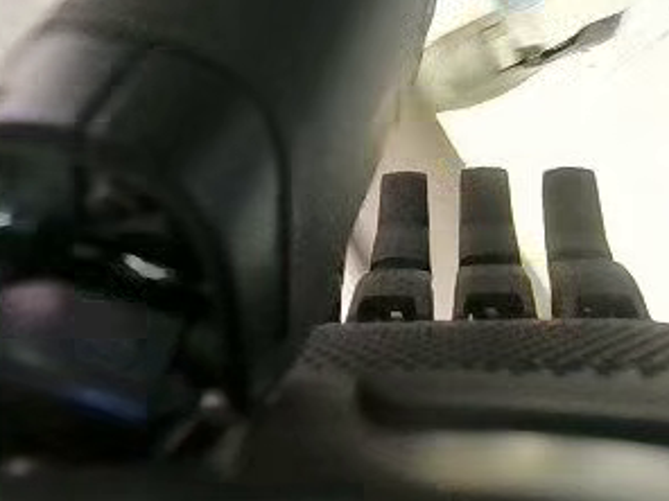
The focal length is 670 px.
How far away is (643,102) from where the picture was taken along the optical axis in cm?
59.7

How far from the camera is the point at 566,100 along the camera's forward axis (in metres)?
0.615

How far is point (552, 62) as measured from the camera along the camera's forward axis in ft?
2.003

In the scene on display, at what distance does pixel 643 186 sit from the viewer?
2.020ft
